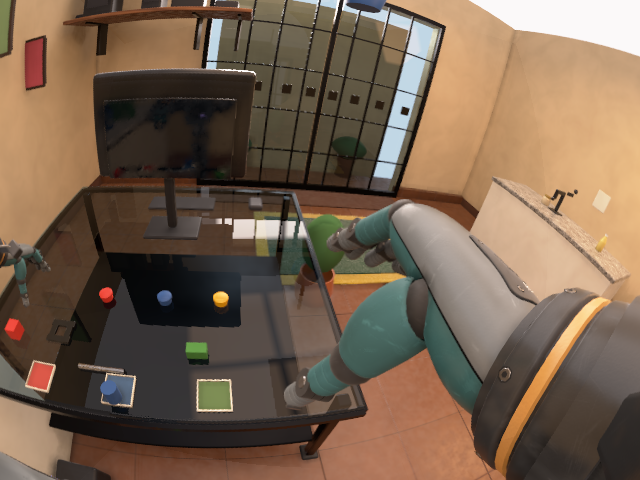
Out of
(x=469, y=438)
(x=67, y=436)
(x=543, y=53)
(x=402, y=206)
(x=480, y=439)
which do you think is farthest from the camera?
(x=543, y=53)

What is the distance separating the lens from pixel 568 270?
5.899 feet

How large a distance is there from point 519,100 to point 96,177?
17.896 ft

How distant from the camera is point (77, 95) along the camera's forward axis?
6.208 ft

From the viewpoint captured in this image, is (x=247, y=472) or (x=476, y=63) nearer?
(x=247, y=472)

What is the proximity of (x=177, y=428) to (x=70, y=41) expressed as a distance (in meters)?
3.090

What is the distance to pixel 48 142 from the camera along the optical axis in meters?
1.598

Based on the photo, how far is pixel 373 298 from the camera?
0.104m

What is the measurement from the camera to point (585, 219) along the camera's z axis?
220.4 centimetres

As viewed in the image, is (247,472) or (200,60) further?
(200,60)

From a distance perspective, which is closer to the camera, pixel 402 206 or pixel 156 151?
pixel 402 206

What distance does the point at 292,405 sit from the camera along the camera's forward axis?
148 mm

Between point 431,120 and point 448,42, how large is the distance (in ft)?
3.585

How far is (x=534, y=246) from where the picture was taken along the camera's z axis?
2170mm

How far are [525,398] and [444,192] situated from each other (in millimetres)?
4584

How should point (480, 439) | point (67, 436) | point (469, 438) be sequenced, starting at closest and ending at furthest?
point (480, 439), point (67, 436), point (469, 438)

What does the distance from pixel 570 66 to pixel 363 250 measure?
402.5 cm

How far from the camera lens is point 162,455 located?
3.124 feet

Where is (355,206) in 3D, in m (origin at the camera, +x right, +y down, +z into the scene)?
(0.416, -0.393, 3.369)

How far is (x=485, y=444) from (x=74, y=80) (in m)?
3.333

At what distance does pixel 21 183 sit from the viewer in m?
1.316

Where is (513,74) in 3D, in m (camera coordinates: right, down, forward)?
(2.702, -2.311, 2.952)

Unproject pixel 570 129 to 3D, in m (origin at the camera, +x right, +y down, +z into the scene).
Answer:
(2.878, -1.269, 2.278)
